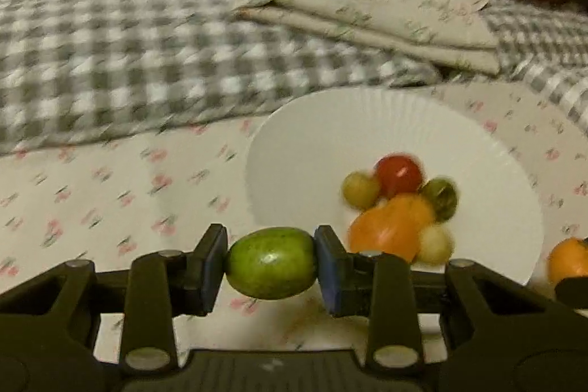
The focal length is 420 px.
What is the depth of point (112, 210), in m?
0.273
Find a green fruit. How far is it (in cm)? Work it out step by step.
Position in the image: (271, 263)
Edges: (271, 227), (271, 300)
Apparent size = 300 − 227 = 73 px
Physical size ≈ 2.6 cm
Depth = focal length × physical size / apparent size = 420 × 2.6 / 73 = 15.0 cm
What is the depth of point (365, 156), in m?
0.321
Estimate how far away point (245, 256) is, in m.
0.144
